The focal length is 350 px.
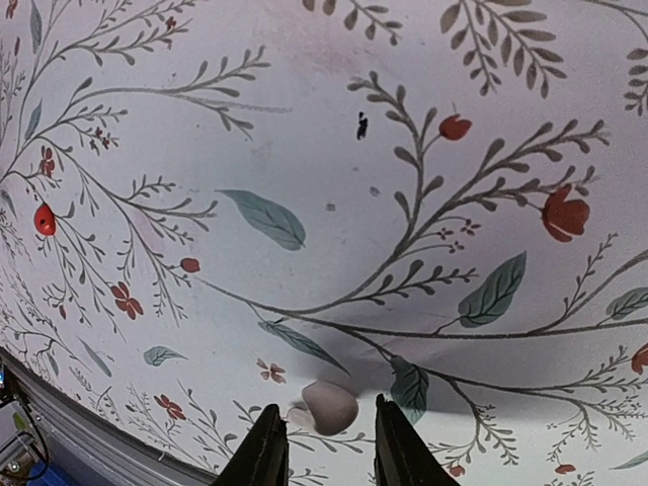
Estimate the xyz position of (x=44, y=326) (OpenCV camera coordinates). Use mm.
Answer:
(-197, 60, 181)

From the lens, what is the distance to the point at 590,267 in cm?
6.6

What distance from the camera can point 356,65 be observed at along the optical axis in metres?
0.069

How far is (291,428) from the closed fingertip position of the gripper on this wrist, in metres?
0.037

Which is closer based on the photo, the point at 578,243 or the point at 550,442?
the point at 578,243

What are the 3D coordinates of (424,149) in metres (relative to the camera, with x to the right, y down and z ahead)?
(0.021, -0.020, 0.071)

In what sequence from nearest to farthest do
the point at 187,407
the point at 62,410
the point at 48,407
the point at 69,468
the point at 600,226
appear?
the point at 600,226 → the point at 187,407 → the point at 62,410 → the point at 48,407 → the point at 69,468

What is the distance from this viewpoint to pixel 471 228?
0.073 m

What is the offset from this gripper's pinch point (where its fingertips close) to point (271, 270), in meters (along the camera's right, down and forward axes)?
(-0.016, -0.044, 0.002)

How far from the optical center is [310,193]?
0.273 ft

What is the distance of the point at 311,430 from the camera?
11.7cm

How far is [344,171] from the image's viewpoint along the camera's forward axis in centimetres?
7.8

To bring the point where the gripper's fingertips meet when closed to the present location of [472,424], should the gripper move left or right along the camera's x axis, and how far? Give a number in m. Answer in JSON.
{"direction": "right", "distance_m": 0.046}

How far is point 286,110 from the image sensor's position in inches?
3.04

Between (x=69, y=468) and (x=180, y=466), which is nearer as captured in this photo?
(x=180, y=466)

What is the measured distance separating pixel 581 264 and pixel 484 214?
2.9 cm

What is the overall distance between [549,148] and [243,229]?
0.259 ft

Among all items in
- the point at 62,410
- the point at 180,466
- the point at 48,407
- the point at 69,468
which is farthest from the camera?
the point at 69,468

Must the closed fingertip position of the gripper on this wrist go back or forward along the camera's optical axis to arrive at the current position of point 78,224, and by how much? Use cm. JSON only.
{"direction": "forward", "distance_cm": 2.8}

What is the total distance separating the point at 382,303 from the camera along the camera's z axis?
88 millimetres

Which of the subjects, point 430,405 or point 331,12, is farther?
point 430,405

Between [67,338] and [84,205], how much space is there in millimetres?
114

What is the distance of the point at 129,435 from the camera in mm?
216

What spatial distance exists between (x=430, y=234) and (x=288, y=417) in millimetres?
88

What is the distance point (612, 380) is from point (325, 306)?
91 millimetres

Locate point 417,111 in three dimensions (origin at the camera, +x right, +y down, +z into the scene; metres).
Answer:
(0.020, -0.027, 0.068)

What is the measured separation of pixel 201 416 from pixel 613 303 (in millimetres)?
165
